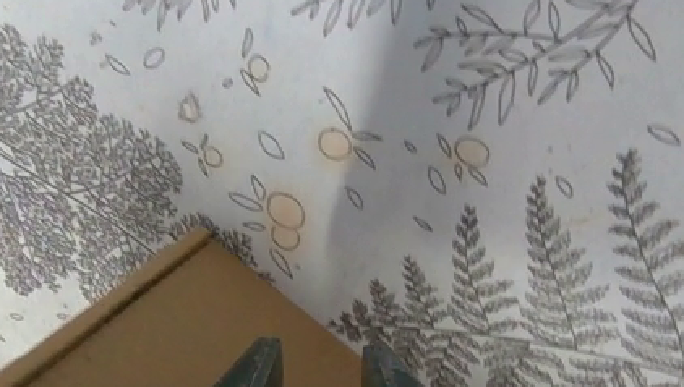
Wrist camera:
Between the spot at (294, 177) and the spot at (54, 374), the lens is nearest to the spot at (54, 374).
The spot at (572, 117) lies at roughly fifteen centimetres from the camera.
The distance between the lens and the spot at (114, 293) is sixteen centimetres.
distance from the spot at (266, 141) to the spot at (572, 117) is roughly seven centimetres
The distance from the camera to the spot at (436, 342) is nineteen centimetres.
The spot at (266, 141) has a depth from the camera of eighteen centimetres.
The spot at (605, 62) lies at roughly fifteen centimetres from the camera.
The spot at (436, 342) and the spot at (114, 293) sit about eight centimetres from each other.
